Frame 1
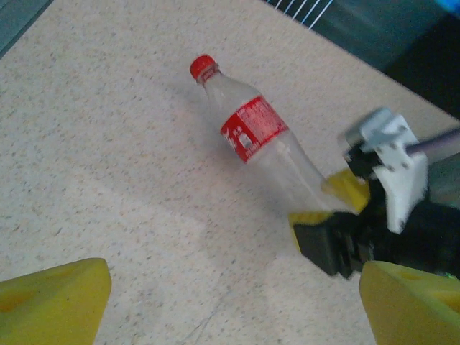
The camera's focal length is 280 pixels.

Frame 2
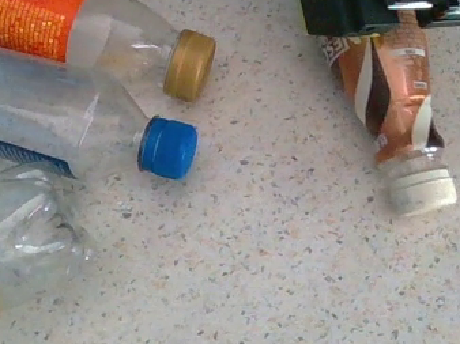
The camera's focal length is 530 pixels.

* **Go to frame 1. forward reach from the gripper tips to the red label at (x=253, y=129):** 19.3 centimeters
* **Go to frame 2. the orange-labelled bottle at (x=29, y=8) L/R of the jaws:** left
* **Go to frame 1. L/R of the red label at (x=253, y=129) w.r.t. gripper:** right
